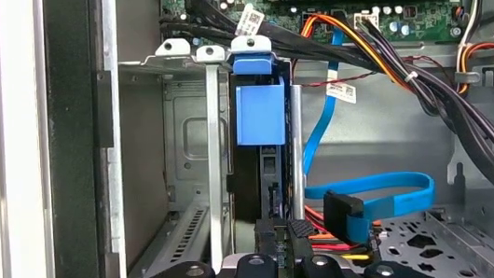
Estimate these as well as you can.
**Question:** Am I right that the disk @ <260, 116> is wider than 0.05 m?
**Answer:** No

**Question:** Estimate the distance from the camera to the disk @ <260, 116>.
**Answer:** Somewhere near 0.162 m.

**Question:** Kindly provide the distance between the metal drive cage @ <214, 155> and the disk @ <260, 116>.
**Answer:** I'd say 0.027 m.

